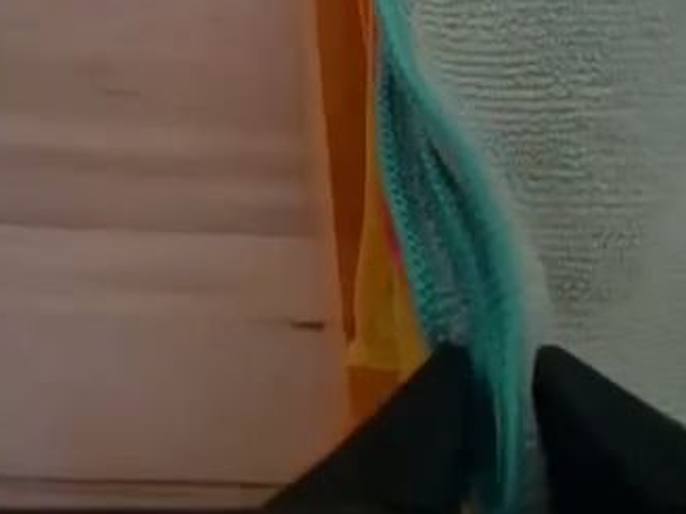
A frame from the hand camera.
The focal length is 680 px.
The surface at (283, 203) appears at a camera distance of 15.6 cm.
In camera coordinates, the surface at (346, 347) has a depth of 15.3 cm.
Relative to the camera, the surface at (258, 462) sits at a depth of 15.0 cm.
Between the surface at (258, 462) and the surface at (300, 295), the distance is 3.7 cm.
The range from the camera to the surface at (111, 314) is 15.4 cm.
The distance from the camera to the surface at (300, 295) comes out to 15.4 cm.
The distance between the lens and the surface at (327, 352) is 15.1 cm.
